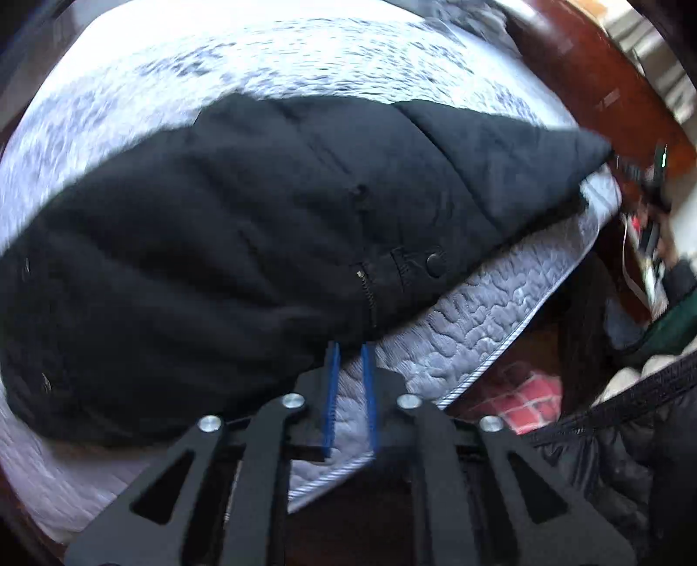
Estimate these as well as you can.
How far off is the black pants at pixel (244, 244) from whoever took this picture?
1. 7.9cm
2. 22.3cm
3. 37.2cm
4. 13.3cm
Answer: 4
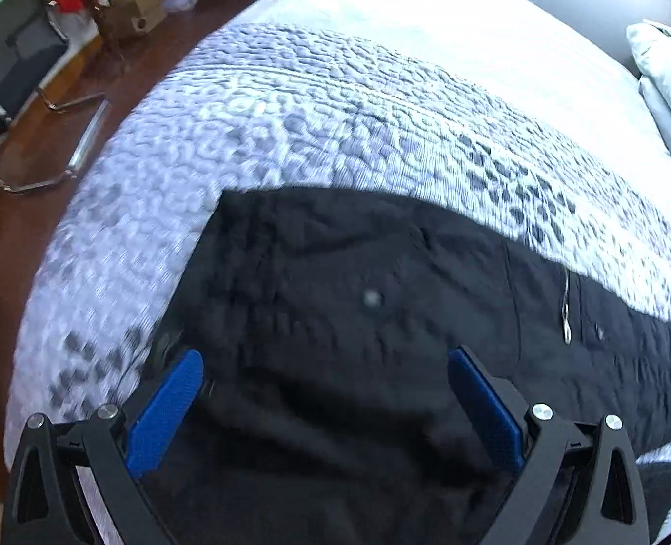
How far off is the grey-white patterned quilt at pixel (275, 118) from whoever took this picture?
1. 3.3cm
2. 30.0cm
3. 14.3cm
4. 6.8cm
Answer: 2
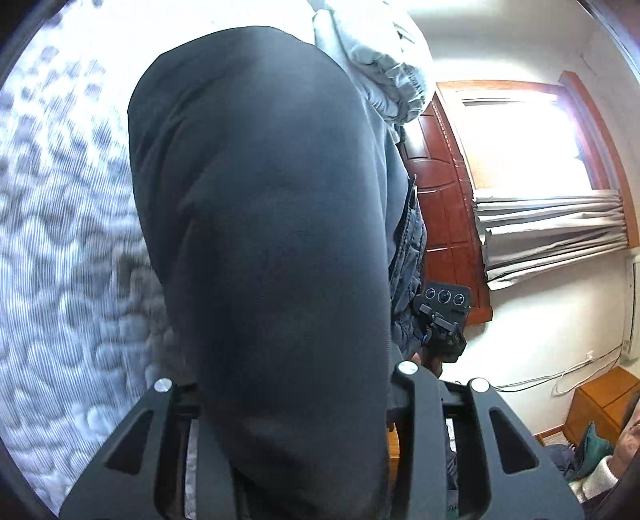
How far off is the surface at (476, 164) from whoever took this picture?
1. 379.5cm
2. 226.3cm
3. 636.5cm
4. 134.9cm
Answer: 4
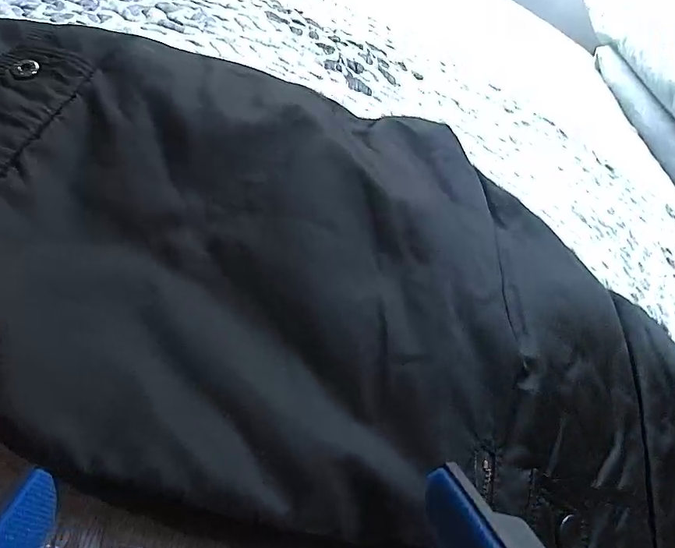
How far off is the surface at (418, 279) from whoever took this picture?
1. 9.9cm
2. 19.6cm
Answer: 2
